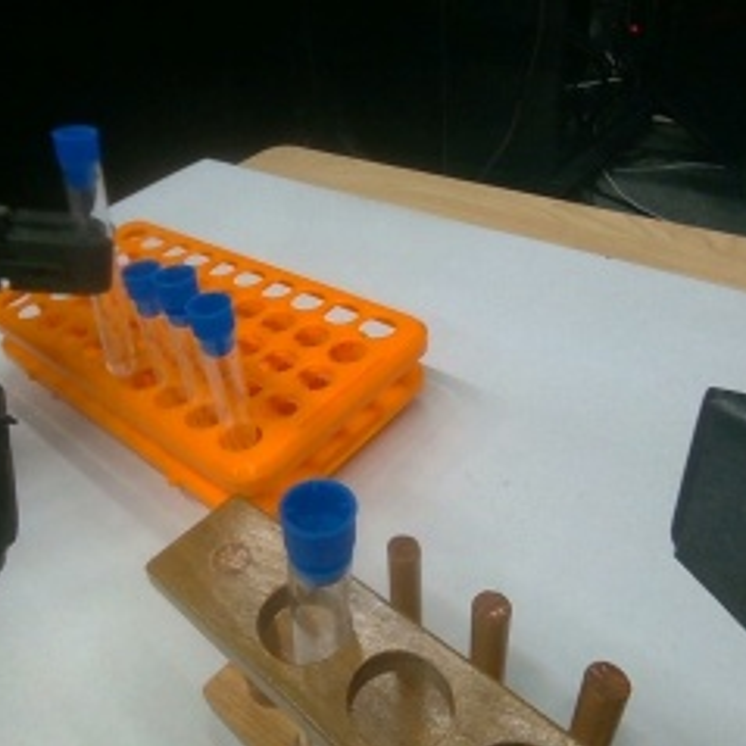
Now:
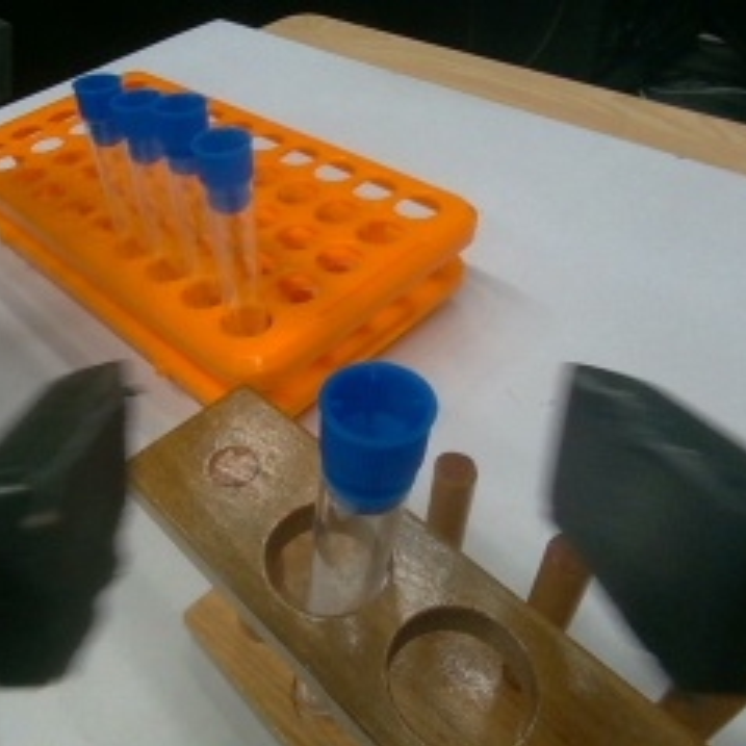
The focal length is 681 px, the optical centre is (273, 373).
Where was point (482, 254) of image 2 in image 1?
[440, 358]
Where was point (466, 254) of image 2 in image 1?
[426, 360]
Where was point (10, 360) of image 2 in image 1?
[42, 480]
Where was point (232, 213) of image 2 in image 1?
[220, 357]
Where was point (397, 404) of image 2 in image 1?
[332, 507]
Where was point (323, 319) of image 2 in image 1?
[304, 430]
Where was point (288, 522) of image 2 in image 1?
[274, 598]
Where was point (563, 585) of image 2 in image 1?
[489, 632]
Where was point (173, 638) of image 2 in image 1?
[195, 711]
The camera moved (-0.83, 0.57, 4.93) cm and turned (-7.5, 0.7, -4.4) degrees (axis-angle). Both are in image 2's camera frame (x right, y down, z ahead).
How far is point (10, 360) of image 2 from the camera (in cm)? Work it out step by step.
Same point in image 1: (42, 480)
Lens distortion: small
Without the rotation = (42, 480) rotated by (7.5, -0.7, 4.4) degrees = (31, 372)
Shift in x = 31 - 10 = 21 px
Pixels from centre = 31 - 273 = -242 px
Depth = (focal length × move right - pixels from centre × move ahead) / shift = (681 × (-0.83) - (-242) × 4.93) / 21 = (-565.23 - (-1193.06)) / 21 = 627.83 / 21 = 29.9 cm
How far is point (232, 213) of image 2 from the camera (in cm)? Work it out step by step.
Same point in image 1: (220, 357)
Lens distortion: small
Without the rotation = (220, 357) rotated by (7.5, -0.7, 4.4) degrees = (216, 263)
Shift in y = 263 - 213 = 50 px
Pixels from centre = 263 - 373 = -110 px
Depth = (focal length × move down - pixels from centre × move ahead) / shift = (681 × 0.57 - (-110) × 4.93) / 50 = (388.17 - (-542.3)) / 50 = 930.47 / 50 = 18.6 cm
